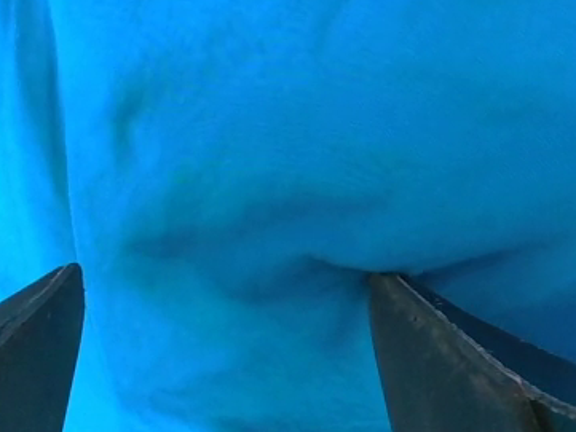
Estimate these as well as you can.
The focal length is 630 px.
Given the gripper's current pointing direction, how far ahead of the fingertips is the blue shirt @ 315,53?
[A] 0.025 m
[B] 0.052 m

A

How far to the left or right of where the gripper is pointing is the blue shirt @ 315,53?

0.019 m to the right

